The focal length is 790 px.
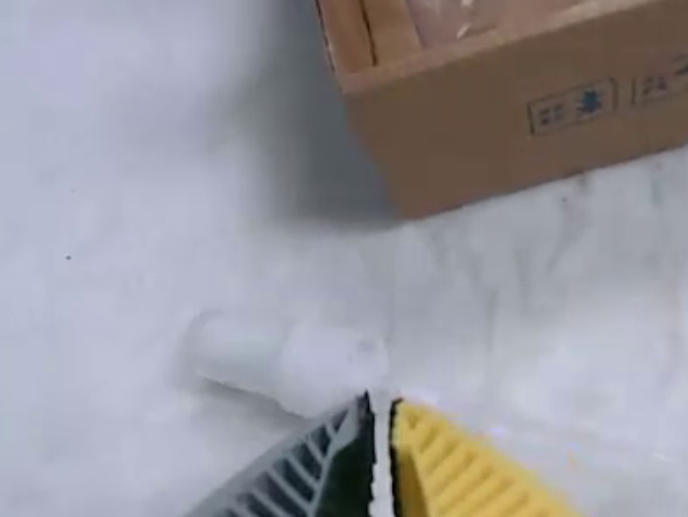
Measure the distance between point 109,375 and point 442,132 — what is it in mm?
102

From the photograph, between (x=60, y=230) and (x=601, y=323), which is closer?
(x=601, y=323)

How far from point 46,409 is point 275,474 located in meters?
0.113

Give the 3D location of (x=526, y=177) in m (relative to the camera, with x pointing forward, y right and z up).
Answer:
(0.190, 0.044, 0.020)

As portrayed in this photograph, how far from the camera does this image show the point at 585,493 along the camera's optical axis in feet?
0.516

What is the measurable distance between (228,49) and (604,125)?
12.1cm

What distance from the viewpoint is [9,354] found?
214mm

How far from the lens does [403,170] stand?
0.180 m

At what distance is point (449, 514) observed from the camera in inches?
3.95

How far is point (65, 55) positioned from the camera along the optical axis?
0.863 feet

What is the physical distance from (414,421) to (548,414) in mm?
56

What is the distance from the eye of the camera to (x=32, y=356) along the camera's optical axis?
21.2cm

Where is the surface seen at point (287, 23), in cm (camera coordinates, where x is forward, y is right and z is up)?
(24.3, -1.7, 7.1)

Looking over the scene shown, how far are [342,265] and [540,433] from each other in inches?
2.55

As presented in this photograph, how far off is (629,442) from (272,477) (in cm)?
8.6

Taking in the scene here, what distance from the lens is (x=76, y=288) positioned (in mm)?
218

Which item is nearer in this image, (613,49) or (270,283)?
(613,49)

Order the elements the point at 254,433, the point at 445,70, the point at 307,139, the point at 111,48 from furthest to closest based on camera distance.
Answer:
the point at 111,48 > the point at 307,139 > the point at 254,433 > the point at 445,70

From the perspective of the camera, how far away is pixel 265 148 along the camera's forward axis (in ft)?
0.733

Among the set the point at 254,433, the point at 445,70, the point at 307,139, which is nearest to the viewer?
the point at 445,70

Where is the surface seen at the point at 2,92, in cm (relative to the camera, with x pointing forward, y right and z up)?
(26.3, -10.7, 5.2)

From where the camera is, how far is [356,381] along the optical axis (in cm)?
18.2

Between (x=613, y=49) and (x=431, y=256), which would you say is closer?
(x=613, y=49)
